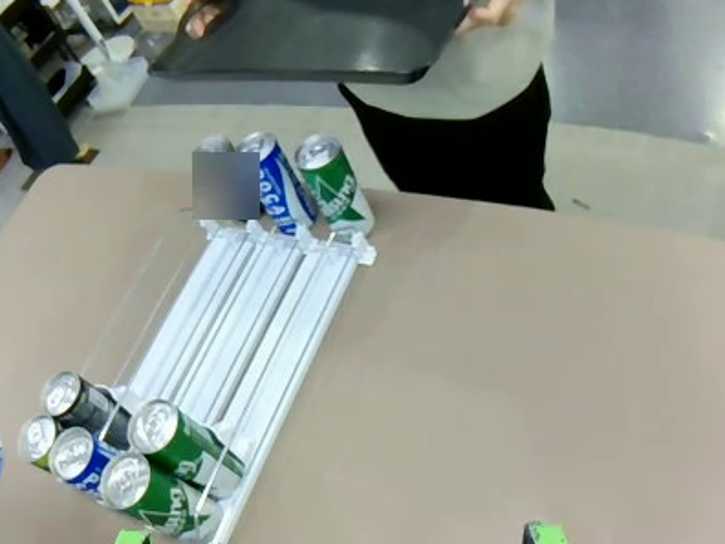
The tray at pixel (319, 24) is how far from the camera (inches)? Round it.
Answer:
28 inches
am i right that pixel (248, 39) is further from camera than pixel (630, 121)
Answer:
no
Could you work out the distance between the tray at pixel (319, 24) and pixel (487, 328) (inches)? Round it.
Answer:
15 inches
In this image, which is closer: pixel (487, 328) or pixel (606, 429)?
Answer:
pixel (606, 429)
